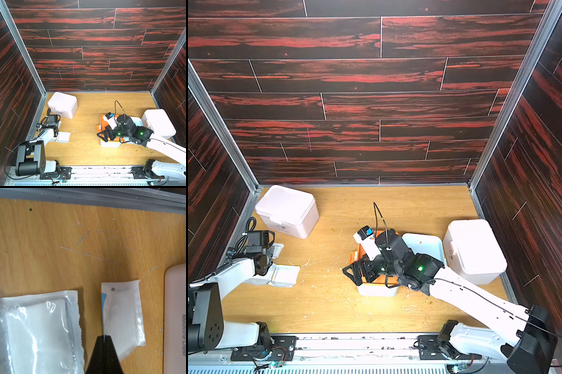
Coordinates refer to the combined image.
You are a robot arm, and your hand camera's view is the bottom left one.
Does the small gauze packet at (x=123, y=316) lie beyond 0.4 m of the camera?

no

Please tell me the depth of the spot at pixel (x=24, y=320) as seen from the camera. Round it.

The camera is 0.10 m from the spot at pixel (x=24, y=320).

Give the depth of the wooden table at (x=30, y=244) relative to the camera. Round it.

That's 0.12 m.

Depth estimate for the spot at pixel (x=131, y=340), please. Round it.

Estimated at 0.15 m.

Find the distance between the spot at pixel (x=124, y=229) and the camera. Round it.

About 0.16 m.

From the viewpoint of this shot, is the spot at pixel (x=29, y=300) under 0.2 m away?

yes

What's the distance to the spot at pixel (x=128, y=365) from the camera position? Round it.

Around 0.15 m.

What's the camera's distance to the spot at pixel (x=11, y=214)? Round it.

0.12 m from the camera.

